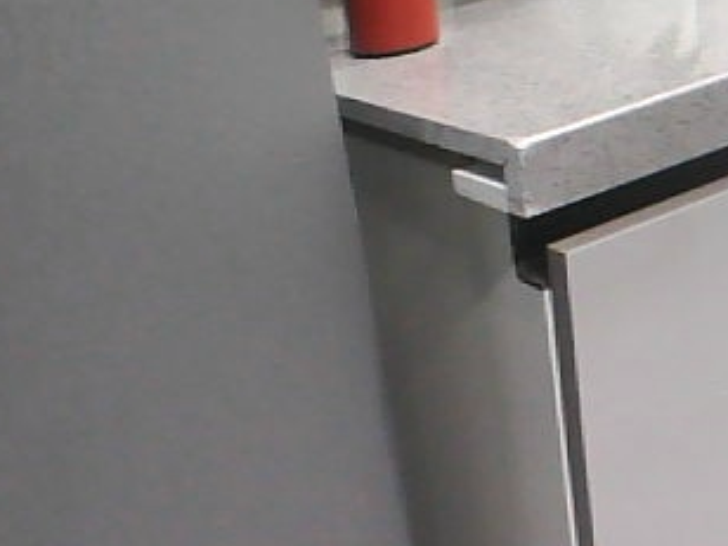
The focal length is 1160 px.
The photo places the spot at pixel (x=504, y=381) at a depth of 765 mm.
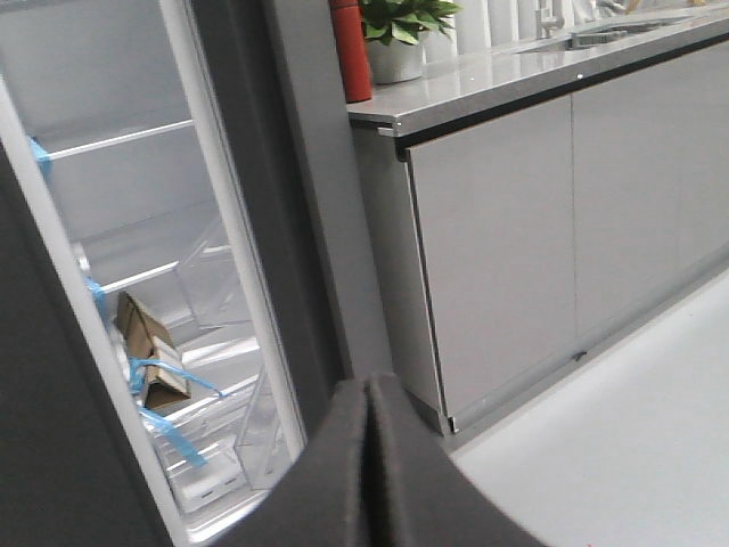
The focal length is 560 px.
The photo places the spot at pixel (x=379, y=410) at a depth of 96 mm.
